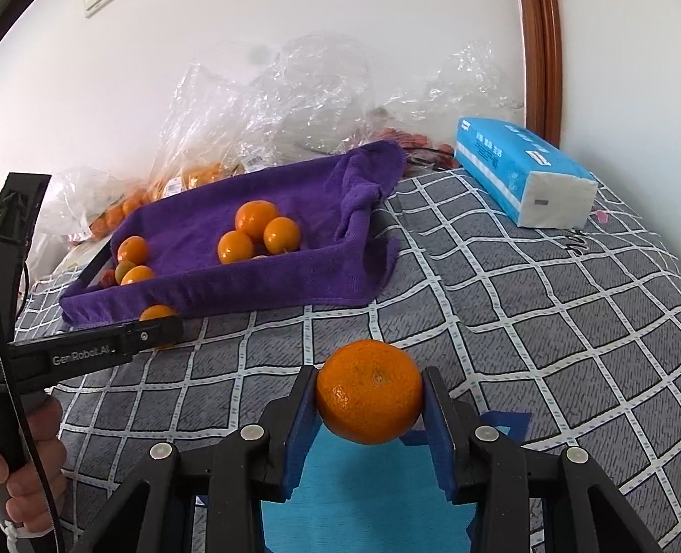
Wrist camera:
Operator: At what distance from the camera does the mandarin near (369, 391) appear? (Unit: centimeters)
Robot: Roughly 9.7 cm
Operator: Estimate the distance between the camera and the surface at (448, 246). (Unit: centimeters)
Robot: Roughly 22.9 cm
Operator: Depth-wise, the surface at (146, 188) or the surface at (296, 411): which comes first?
Robot: The surface at (296, 411)
Operator: Would the surface at (185, 342) be farther from the viewpoint than the surface at (522, 115)? Answer yes or no.
Robot: No
Operator: What's the distance to the surface at (345, 368) from the camera position? (Unit: centimeters)
Robot: Roughly 10.5 cm
Operator: What's the distance from my viewpoint to the surface at (481, 216)? (Unit: centimeters)
Robot: Roughly 23.6 cm
